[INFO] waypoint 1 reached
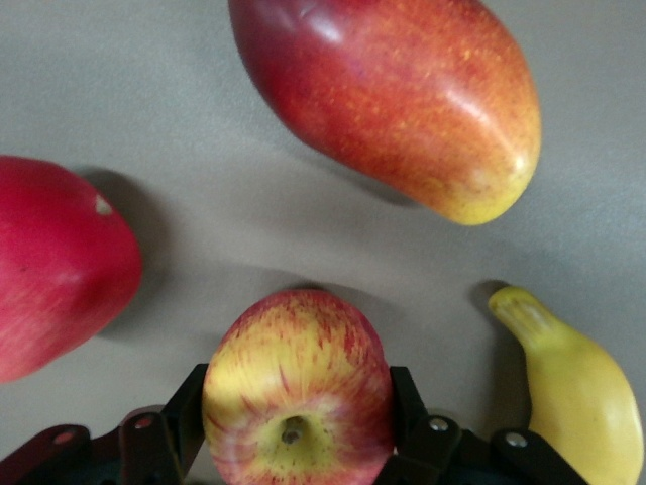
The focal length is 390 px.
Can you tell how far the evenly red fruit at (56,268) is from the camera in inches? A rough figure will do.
~5 inches

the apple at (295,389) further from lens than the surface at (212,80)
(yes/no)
No

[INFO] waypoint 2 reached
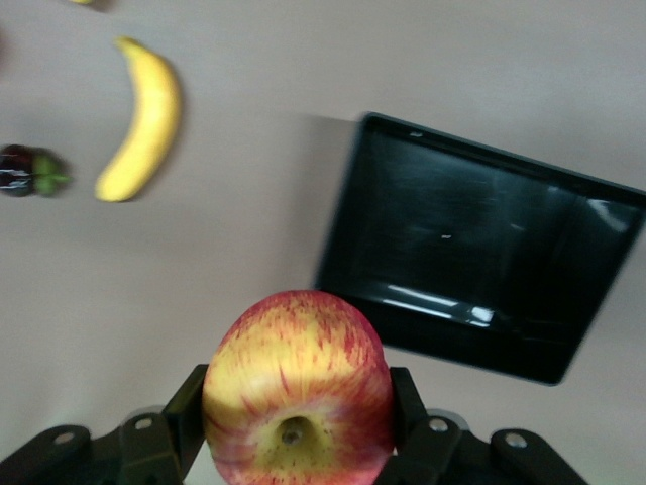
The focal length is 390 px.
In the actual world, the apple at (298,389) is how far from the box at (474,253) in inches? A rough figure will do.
~18 inches

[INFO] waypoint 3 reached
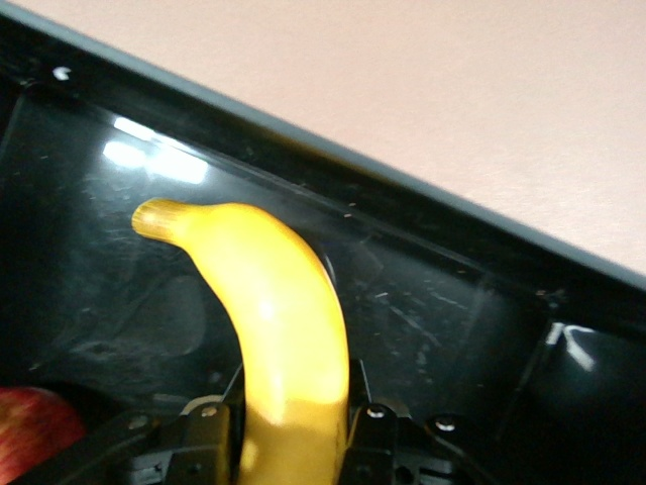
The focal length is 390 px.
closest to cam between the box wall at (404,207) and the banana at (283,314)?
The banana

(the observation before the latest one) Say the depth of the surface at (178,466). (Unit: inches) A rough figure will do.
~3 inches

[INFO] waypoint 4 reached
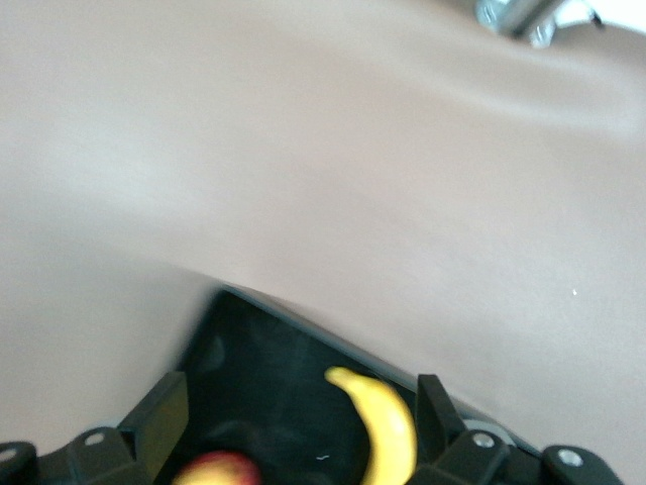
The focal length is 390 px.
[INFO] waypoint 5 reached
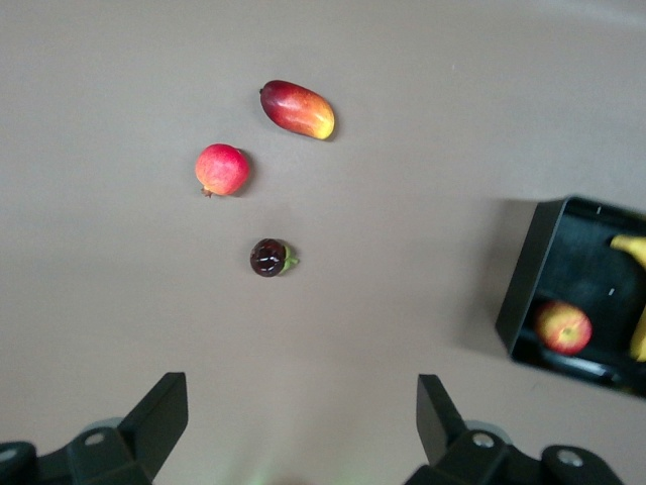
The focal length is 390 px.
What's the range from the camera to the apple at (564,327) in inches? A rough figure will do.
~22 inches

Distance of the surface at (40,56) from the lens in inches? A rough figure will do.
~26 inches

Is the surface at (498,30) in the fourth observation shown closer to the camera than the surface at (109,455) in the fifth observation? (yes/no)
No

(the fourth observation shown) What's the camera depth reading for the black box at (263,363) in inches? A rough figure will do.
~16 inches

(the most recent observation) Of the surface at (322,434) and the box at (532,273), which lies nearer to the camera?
The box at (532,273)

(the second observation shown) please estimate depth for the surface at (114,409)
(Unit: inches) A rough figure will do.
~24 inches

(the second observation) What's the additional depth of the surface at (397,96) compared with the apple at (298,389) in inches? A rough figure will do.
~13 inches

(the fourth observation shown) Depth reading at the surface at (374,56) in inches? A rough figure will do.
~16 inches

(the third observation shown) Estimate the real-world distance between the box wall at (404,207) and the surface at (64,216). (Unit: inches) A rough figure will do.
~7 inches

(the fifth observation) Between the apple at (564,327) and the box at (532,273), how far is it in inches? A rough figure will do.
~4 inches

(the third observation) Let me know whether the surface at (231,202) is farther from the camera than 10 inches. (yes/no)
No

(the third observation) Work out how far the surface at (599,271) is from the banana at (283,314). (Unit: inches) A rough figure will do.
~4 inches

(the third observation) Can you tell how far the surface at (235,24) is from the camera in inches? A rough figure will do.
~8 inches

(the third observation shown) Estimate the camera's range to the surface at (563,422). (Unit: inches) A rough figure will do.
~7 inches

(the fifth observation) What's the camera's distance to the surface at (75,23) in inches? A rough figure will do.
~26 inches

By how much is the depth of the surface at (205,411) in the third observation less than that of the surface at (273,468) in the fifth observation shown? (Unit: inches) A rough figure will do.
24 inches

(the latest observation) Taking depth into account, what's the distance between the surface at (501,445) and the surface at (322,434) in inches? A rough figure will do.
~26 inches

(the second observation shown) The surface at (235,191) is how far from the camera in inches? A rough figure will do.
~20 inches

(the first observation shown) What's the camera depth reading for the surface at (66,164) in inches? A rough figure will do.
~7 inches

